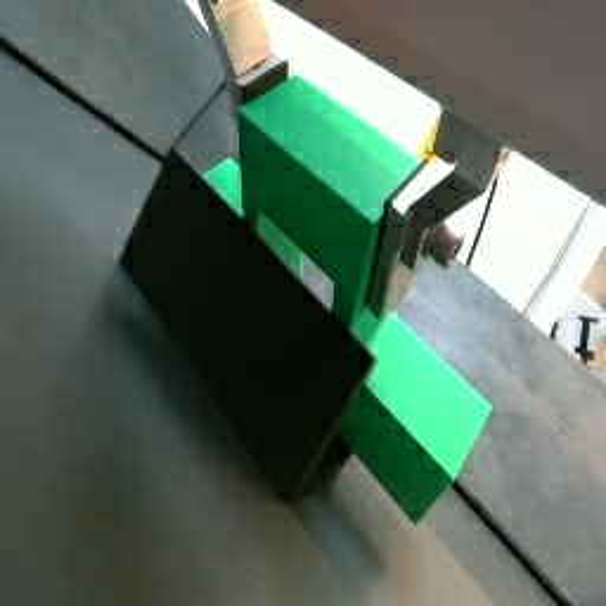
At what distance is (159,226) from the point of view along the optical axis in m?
0.17

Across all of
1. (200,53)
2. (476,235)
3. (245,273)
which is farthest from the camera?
(200,53)

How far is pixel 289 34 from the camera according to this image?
2.164 feet

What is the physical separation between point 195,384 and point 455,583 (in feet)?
0.47

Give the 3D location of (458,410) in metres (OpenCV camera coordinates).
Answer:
(0.062, 0.030, 0.142)

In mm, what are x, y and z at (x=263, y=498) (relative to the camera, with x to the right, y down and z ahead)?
(-10, 48, 122)

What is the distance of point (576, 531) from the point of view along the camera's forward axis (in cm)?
30.0

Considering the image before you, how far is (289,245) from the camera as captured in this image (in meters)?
0.18

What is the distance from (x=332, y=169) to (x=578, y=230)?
19.73 inches

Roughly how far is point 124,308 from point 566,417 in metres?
0.40

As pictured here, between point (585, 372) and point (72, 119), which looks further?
point (585, 372)

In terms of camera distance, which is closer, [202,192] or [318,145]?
[318,145]

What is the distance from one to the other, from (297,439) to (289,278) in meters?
0.04

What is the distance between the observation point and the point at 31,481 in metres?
0.07

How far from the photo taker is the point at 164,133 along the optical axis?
0.49 m

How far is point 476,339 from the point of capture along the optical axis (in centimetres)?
39.3

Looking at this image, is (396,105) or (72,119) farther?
(396,105)

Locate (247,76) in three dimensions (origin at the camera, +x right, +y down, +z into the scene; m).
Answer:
(-0.018, -0.063, 0.134)

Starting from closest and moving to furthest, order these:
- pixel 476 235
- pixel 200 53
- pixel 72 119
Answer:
pixel 72 119 → pixel 476 235 → pixel 200 53

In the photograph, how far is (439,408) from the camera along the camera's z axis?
5.58 inches

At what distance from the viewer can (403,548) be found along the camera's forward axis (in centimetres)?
16.6

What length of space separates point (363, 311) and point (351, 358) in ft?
0.06

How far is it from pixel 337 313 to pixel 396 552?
0.284 feet
